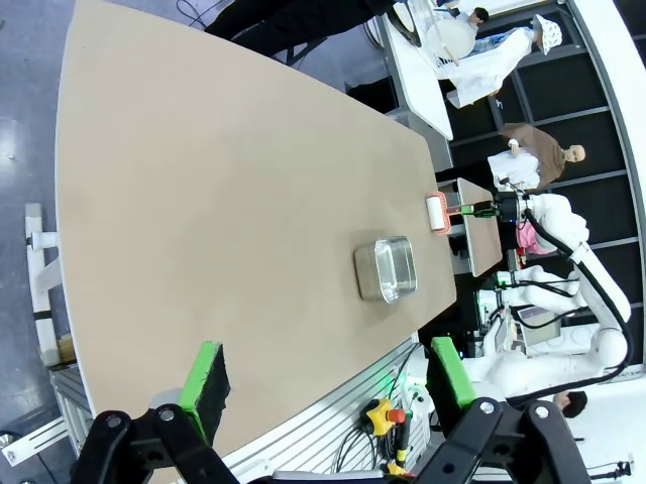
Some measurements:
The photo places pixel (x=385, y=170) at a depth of three feet.
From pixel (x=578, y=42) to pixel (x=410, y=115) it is fourteen feet.
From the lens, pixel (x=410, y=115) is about five feet away.
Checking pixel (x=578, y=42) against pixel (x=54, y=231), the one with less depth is pixel (x=54, y=231).
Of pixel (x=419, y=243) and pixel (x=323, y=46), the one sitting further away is pixel (x=323, y=46).
